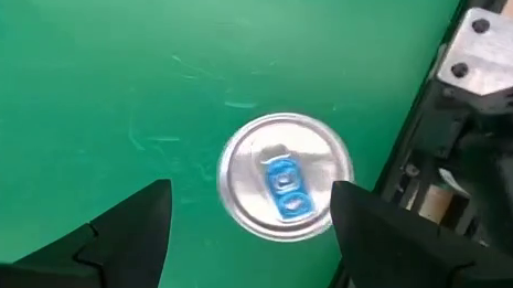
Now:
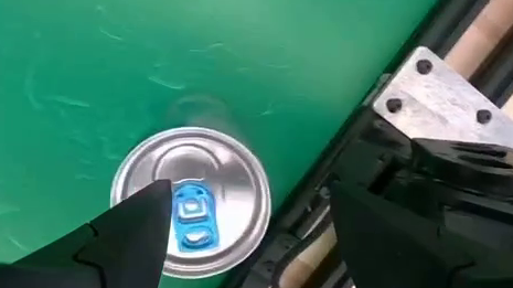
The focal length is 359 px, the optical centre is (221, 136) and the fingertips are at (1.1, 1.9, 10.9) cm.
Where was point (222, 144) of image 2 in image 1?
[296, 123]
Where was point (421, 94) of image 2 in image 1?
[486, 52]
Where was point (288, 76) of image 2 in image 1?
[344, 75]
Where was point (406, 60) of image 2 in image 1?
[459, 26]
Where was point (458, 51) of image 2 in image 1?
out of view
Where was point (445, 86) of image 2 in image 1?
[510, 38]
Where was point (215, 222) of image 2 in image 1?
[304, 192]
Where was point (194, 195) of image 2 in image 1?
[284, 169]
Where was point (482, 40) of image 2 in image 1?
out of view
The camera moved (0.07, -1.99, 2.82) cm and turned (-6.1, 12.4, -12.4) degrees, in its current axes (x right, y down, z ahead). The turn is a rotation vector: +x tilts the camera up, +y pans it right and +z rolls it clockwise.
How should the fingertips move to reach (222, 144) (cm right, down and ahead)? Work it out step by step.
In image 1: (296, 123)
Lens distortion: small
With the camera's turn undone = (296, 123) rotated by (6.1, -12.4, 12.4) degrees = (223, 93)
Parallax in y = 93 - 144 = -51 px
Pixels from centre = 93 - 136 = -43 px
Depth = (focal length × move down - pixels from centre × move ahead) / parallax = (359 × (-1.99) - (-43) × 2.82) / (-51) = (-714.41 - (-121.26)) / (-51) = -593.15 / (-51) = 11.6 cm
Right of the camera = (x - centre x) × depth / focal length = (222 - 221) × 11.6 / 359 = 0.0 cm
Down from the camera = (y - centre y) × depth / focal length = (144 - 136) × 11.6 / 359 = 0.3 cm
Offset = (right, down, depth) - fingertips = (0.0, 0.3, 11.6) - (1.1, 1.9, 10.9) = (-1.1, -1.6, 0.7) cm
Between the fingers? maybe
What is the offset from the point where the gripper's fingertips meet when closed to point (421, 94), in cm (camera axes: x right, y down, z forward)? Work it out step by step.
In image 1: (486, 52)
Lens distortion: small
With the camera's turn undone = (486, 52) rotated by (6.1, -12.4, 12.4) degrees = (399, 70)
Parallax in y = 70 - 94 = -24 px
Pixels from centre = 70 - 136 = -66 px
Depth = (focal length × move down - pixels from centre × move ahead) / parallax = (359 × (-1.99) - (-66) × 2.82) / (-24) = (-714.41 - (-186.12)) / (-24) = -528.29 / (-24) = 22.0 cm
Right of the camera = (x - centre x) × depth / focal length = (421 - 221) × 22.0 / 359 = 12.3 cm
Down from the camera = (y - centre y) × depth / focal length = (94 - 136) × 22.0 / 359 = -2.6 cm
Offset = (right, down, depth) - fingertips = (12.3, -2.6, 22.0) - (1.1, 1.9, 10.9) = (11.2, -4.5, 11.1) cm
Between the fingers? no
